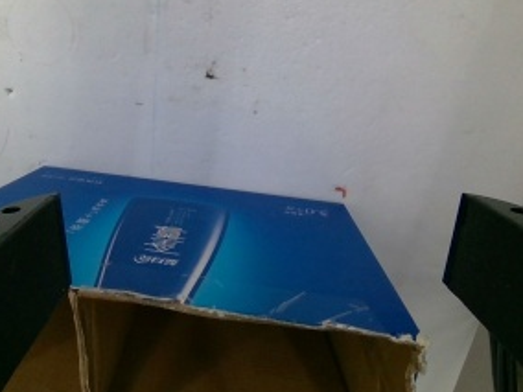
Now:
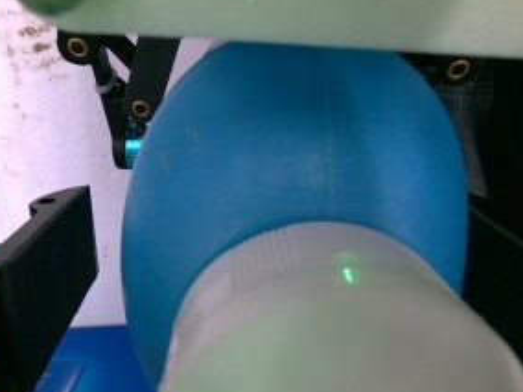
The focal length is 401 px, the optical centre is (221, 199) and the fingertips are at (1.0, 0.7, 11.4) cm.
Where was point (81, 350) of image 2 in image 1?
[222, 201]
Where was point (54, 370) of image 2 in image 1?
[198, 208]
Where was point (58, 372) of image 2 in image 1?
[202, 209]
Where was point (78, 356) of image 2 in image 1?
[219, 203]
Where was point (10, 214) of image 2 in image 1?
[168, 45]
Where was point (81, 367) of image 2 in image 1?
[226, 211]
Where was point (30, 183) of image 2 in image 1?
[200, 14]
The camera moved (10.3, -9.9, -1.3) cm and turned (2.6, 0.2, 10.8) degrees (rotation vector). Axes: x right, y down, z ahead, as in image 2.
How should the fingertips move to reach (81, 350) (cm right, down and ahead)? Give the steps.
Match in image 1: (222, 201)
Lens distortion: small
With the camera's turn undone = (222, 201) rotated by (-2.6, -0.2, -10.8) degrees = (223, 219)
Shift in x = 223 - 81 = 142 px
Pixels from centre = 223 - 221 = 2 px
Depth = (focal length * move right - pixels from centre * move ahead) / shift = (401 * 10.3 - 2 * (-1.3)) / 142 = (4130.3 - (-2.6)) / 142 = 4132.9 / 142 = 29.1 cm
Right of the camera = (x - centre x) * depth / focal length = (81 - 221) * 29.1 / 401 = -10.2 cm
Down from the camera = (y - centre y) * depth / focal length = (350 - 199) * 29.1 / 401 = 11.0 cm
From the fingertips = (right, down, depth) - fingertips = (-10.2, 11.0, 29.1) - (1.0, 0.7, 11.4) = (-11.2, 10.3, 17.7) cm
Is that point where the fingertips would close? no
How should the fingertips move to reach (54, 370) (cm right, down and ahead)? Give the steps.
Match in image 1: (198, 208)
Lens distortion: small
With the camera's turn undone = (198, 208) rotated by (-2.6, -0.2, -10.8) degrees = (200, 230)
Shift in x = 200 - 54 = 146 px
Pixels from centre = 200 - 221 = -21 px
Depth = (focal length * move right - pixels from centre * move ahead) / shift = (401 * 10.3 - (-21) * (-1.3)) / 146 = (4130.3 - 27.3) / 146 = 4103 / 146 = 28.1 cm
Right of the camera ~ -11.8 cm
Down from the camera ~ 12.2 cm
From the fingertips = (right, down, depth) - fingertips = (-11.8, 12.2, 28.1) - (1.0, 0.7, 11.4) = (-12.8, 11.5, 16.7) cm
Is that point where the fingertips would close? no
